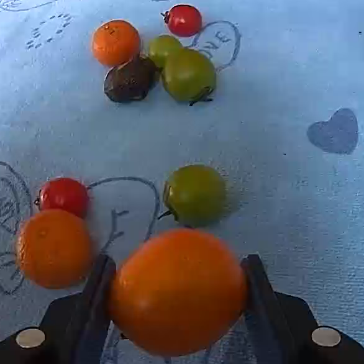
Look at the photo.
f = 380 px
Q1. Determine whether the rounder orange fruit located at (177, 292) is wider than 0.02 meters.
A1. yep

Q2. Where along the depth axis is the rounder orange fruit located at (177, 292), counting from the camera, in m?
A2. 0.098 meters

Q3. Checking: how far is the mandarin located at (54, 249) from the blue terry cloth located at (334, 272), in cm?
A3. 12.8 centimeters

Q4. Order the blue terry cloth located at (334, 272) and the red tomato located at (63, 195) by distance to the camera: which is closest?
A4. the blue terry cloth

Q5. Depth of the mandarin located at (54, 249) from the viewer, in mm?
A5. 167 millimeters

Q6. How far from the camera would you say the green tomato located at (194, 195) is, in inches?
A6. 7.0 inches

